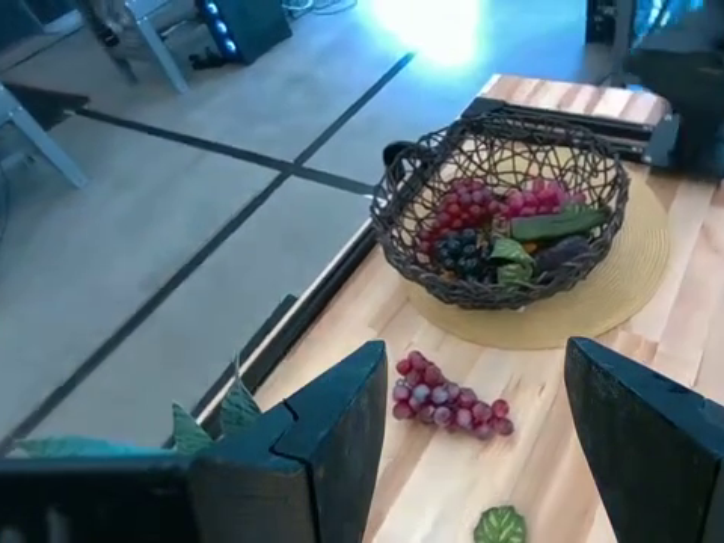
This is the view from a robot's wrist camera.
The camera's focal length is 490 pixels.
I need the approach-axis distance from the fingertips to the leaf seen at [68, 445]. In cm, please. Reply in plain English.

Roughly 18.1cm ahead of the tips.

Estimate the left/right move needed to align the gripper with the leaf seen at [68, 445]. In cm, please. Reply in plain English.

Estimate: 26.5cm left.

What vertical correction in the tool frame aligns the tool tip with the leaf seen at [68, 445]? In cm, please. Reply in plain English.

Move 17.3cm down.

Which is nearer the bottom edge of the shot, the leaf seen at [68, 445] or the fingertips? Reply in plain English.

The leaf seen at [68, 445] is nearer the bottom of the shot than the fingertips.

